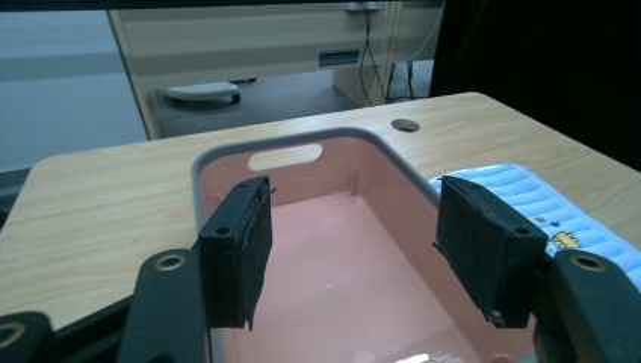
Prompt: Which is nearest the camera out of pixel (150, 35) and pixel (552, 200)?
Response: Pixel (552, 200)

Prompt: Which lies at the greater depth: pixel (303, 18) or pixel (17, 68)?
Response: Pixel (303, 18)

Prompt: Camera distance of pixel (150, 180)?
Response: 41.3 cm

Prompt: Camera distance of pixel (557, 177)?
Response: 45.4 cm

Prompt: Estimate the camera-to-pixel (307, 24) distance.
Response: 137.7 cm

